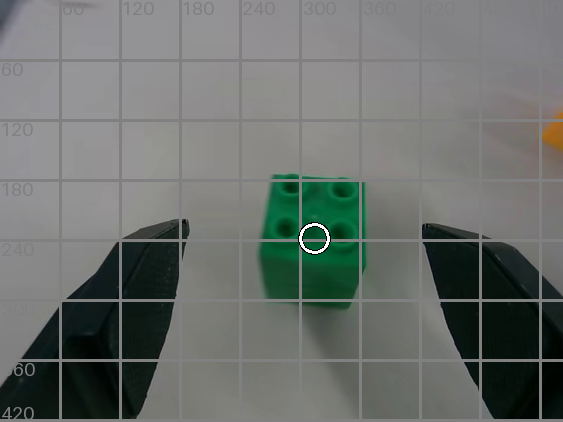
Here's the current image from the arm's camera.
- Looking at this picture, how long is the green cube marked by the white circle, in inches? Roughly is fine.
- 2 in
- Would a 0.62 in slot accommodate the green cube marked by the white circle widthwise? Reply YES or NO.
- NO
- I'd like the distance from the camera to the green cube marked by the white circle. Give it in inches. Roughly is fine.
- 4 in
